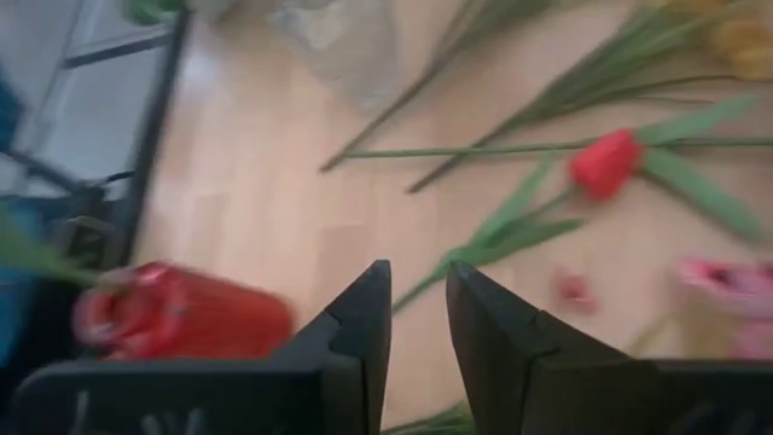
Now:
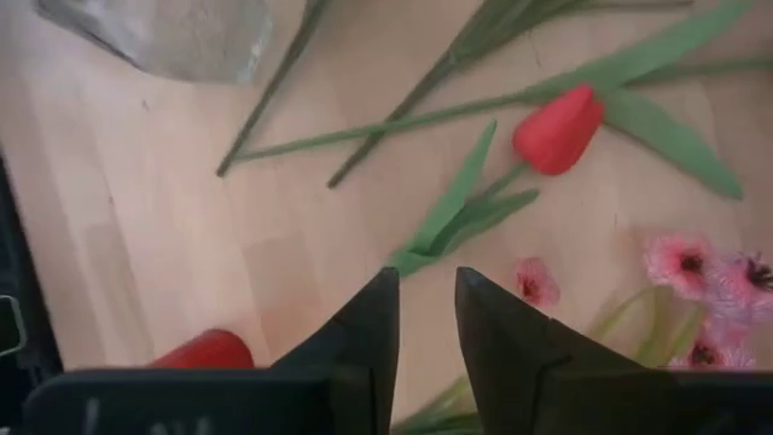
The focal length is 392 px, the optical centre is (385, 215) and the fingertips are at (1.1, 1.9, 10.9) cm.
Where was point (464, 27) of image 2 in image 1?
[541, 90]
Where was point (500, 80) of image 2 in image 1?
[561, 133]
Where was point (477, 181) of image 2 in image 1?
[530, 201]
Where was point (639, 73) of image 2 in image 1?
[672, 135]
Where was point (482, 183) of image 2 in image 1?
[534, 203]
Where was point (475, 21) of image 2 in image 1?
[550, 86]
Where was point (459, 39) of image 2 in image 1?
[535, 100]
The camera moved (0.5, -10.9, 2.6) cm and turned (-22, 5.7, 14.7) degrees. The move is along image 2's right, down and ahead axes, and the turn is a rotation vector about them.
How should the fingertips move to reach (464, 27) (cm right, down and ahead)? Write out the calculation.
Match in image 1: (541, 90)
Lens distortion: small
Without the rotation = (541, 90) rotated by (22, -5.7, -14.7) degrees = (464, -143)
Disparity in y = -143 − 27 = -170 px
Pixels from centre = -143 − 215 = -358 px
Depth = (focal length × move down − pixels from centre × move ahead) ÷ disparity = (392 × (-10.9) − (-358) × 2.6) ÷ (-170) = (-4272.8 − (-930.8)) ÷ (-170) = -3342 ÷ (-170) = 19.7 cm
Right of the camera = (x − centre x) × depth ÷ focal length = (464 − 385) × 19.7 ÷ 392 = 4.0 cm
Down from the camera = (y − centre y) × depth ÷ focal length = (27 − 215) × 19.7 ÷ 392 = -9.4 cm
Offset = (right, down, depth) − fingertips = (4.0, -9.4, 19.7) − (1.1, 1.9, 10.9) = (2.9, -11.3, 8.8) cm
If I closed now, would that point be between the fingertips? no
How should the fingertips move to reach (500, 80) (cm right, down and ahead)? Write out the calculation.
Match in image 1: (561, 133)
Lens distortion: small
Without the rotation = (561, 133) rotated by (22, -5.7, -14.7) degrees = (494, -86)
Disparity in y = -86 − 80 = -166 px
Pixels from centre = -86 − 215 = -301 px
Depth = (focal length × move down − pixels from centre × move ahead) ÷ disparity = (392 × (-10.9) − (-301) × 2.6) ÷ (-166) = (-4272.8 − (-782.6)) ÷ (-166) = -3490.2 ÷ (-166) = 21.0 cm
Right of the camera = (x − centre x) × depth ÷ focal length = (500 − 385) × 21.0 ÷ 392 = 6.2 cm
Down from the camera = (y − centre y) × depth ÷ focal length = (80 − 215) × 21.0 ÷ 392 = -7.2 cm
Offset = (right, down, depth) − fingertips = (6.2, -7.2, 21.0) − (1.1, 1.9, 10.9) = (5.1, -9.1, 10.1) cm
If I closed now, would that point be between the fingertips? no
